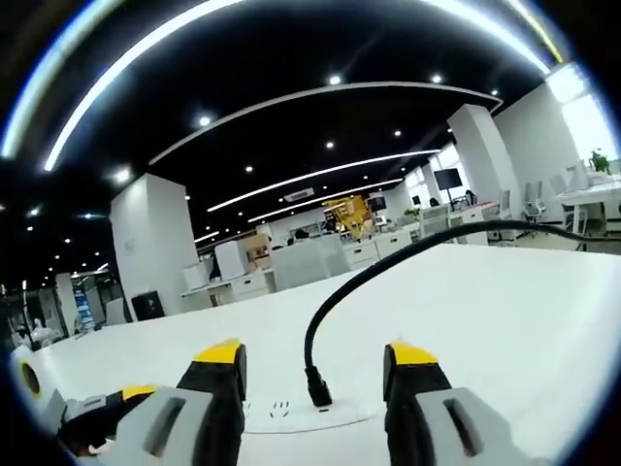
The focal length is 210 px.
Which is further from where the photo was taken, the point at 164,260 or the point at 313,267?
the point at 164,260

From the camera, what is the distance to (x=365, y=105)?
2686 millimetres

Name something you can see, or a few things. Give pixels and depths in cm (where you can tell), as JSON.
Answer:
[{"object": "socket strip", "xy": [291, 416], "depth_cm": 13.7}, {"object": "white table", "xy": [505, 320]}]

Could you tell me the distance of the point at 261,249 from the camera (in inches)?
113.78

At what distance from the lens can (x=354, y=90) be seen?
2.313m

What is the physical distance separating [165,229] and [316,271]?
2389 mm

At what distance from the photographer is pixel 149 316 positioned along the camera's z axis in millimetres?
1734

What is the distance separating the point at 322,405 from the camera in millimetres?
143

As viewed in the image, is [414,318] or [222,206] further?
[222,206]

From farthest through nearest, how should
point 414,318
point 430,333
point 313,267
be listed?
point 313,267 > point 414,318 > point 430,333

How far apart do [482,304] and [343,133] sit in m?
4.004

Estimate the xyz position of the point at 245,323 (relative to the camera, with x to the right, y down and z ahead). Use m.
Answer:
(-0.162, 0.183, 0.447)

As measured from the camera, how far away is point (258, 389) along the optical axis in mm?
187

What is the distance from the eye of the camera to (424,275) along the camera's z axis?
41.6cm

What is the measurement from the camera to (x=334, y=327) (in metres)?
0.314

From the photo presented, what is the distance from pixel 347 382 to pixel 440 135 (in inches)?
217.47

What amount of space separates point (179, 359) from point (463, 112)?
4325 mm

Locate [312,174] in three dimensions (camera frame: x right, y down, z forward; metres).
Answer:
(-0.023, -1.651, 4.455)
